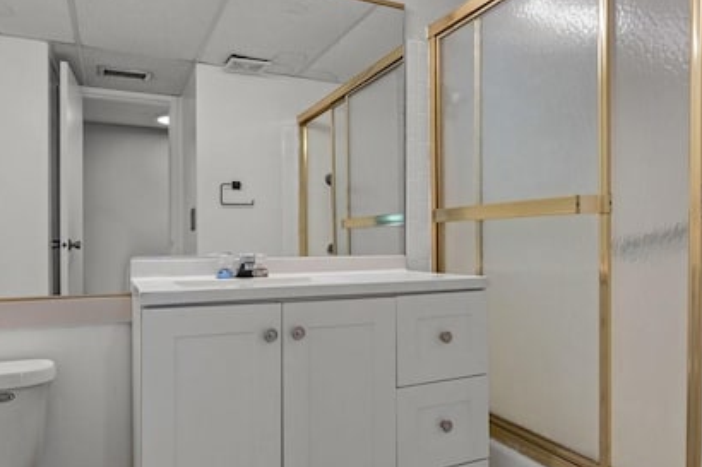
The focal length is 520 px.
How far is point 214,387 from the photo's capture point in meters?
1.12

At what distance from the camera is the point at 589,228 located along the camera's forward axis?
1405 mm

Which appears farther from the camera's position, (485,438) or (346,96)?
(346,96)

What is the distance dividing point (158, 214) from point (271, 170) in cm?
37

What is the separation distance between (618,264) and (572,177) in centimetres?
27

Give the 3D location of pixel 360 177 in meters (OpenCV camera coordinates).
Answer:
(0.03, -0.20, 1.87)

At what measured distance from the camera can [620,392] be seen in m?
1.32

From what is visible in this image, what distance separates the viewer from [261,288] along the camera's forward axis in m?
1.17

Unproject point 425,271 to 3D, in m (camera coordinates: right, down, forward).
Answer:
(0.28, 0.14, 1.97)

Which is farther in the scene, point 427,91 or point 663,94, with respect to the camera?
point 427,91

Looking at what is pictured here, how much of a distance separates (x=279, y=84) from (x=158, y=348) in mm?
975

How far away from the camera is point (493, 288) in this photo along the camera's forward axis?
1752 mm

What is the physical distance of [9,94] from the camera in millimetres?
1360

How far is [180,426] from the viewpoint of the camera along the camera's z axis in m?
1.09

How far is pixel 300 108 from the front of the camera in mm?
1732

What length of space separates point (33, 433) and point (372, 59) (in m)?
1.52

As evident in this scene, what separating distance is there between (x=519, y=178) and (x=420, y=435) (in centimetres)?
83

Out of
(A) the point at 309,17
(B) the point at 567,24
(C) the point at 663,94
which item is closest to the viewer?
(C) the point at 663,94

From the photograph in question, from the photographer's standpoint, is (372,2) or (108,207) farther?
(372,2)

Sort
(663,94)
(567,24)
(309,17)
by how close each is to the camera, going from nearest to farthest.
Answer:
(663,94) → (567,24) → (309,17)

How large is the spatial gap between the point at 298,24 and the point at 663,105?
1.10 m

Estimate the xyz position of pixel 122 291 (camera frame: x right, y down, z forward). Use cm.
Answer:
(-64, 17, 147)

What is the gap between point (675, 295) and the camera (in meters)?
1.20
